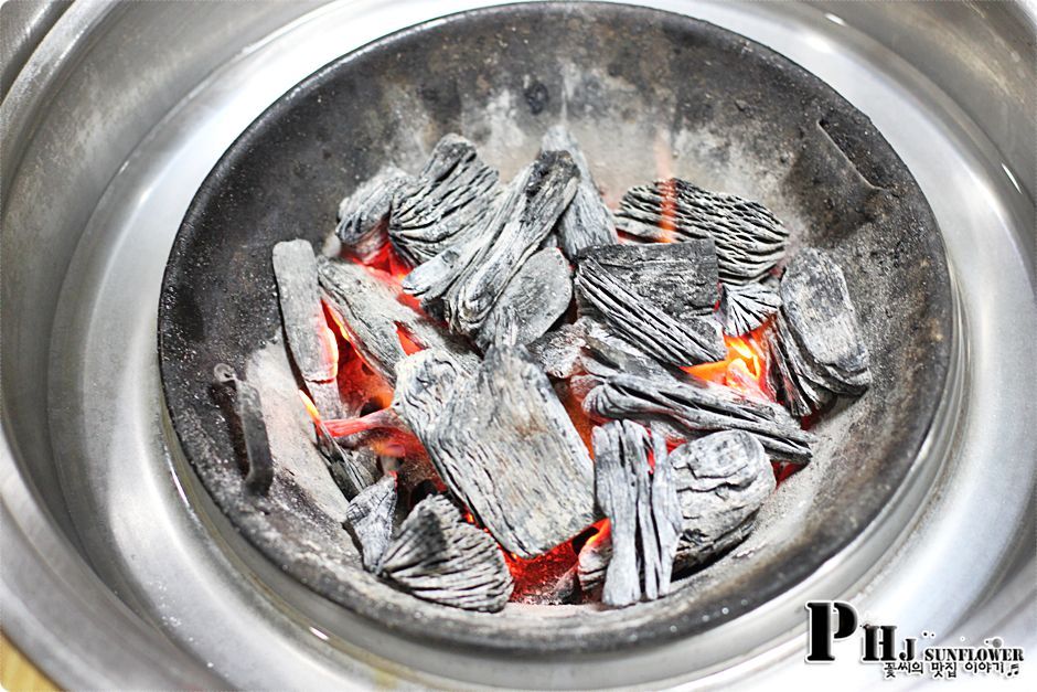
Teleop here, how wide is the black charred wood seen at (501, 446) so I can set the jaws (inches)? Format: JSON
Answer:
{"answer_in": 1.8}
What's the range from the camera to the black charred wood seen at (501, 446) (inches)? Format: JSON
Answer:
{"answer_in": 18.4}
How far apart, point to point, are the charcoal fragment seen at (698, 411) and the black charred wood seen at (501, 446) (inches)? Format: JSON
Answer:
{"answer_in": 2.7}
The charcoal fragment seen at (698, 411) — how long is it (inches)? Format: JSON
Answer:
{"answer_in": 3.1}
